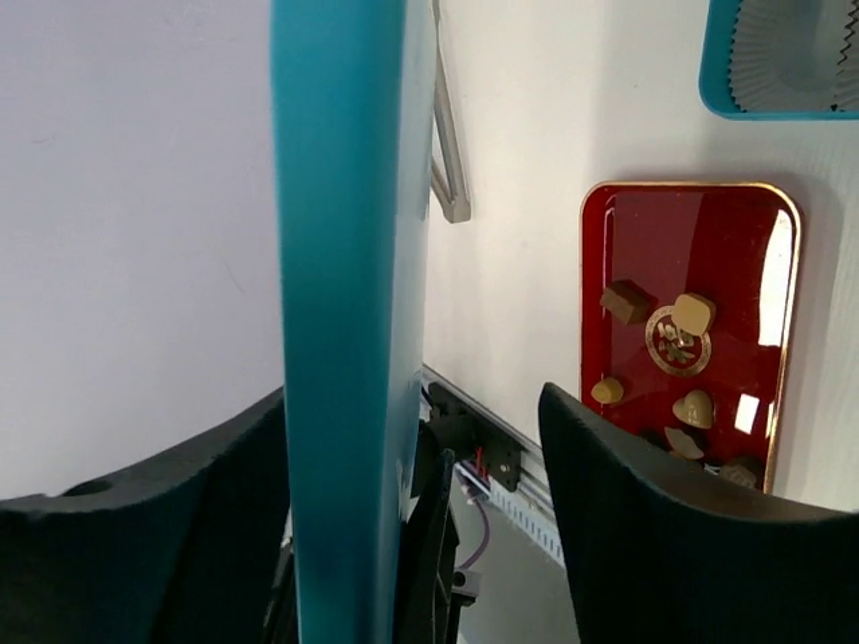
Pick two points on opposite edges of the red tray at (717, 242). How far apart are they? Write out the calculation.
Physical size ≈ 16.0 cm
Edge pixels: (583, 335), (788, 337)
Apparent size = √((788 - 583)² + (337 - 335)²) = 205 px
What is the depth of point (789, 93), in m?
0.291
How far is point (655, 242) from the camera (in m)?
0.393
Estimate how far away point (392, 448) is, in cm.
7.9
